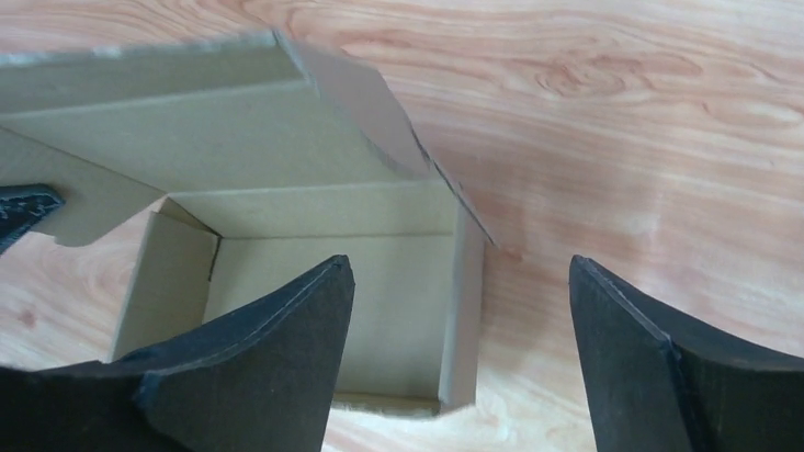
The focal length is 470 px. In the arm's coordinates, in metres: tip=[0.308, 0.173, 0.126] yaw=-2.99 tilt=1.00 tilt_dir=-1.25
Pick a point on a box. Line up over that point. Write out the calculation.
Box: at (244, 126)
Spot straight below the gripper: (506, 264)
Error right in the picture ≈ -0.073 m
Error up in the picture ≈ 0.051 m
Picture right, in the arm's axes = (cos(yaw), sin(yaw)) = (cos(-2.99), sin(-2.99)) = (-0.989, -0.151)
Picture up, in the arm's axes = (-sin(yaw), cos(yaw)) = (0.151, -0.989)
Move = error right · picture right + error up · picture up = -0.073 · (-0.989, -0.151) + 0.051 · (0.151, -0.989) = (0.080, -0.039) m
Goal = tip + move = (0.308, 0.173) + (0.080, -0.039) = (0.388, 0.134) m
Length of the move = √(0.080² + (-0.039)²) = 0.089 m
Already lined up (within 0.02 m)? 0.089 ≥ 0.02, so no
